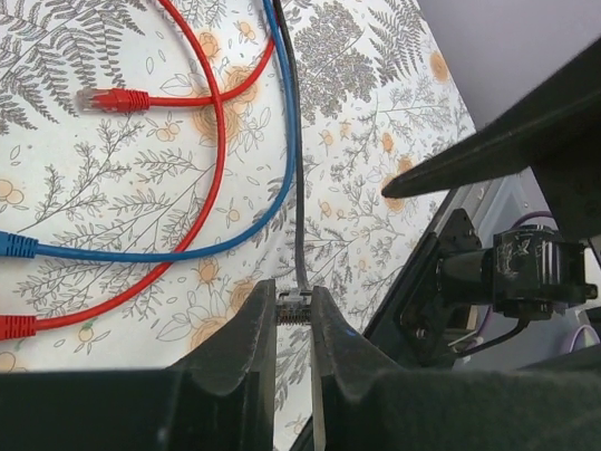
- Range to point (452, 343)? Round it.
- 50 cm.
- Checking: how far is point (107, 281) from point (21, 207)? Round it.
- 6 cm.
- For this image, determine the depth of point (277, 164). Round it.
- 37 cm.
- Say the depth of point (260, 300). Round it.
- 12 cm.
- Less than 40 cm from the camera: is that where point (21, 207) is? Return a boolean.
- True
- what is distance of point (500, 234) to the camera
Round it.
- 43 cm.
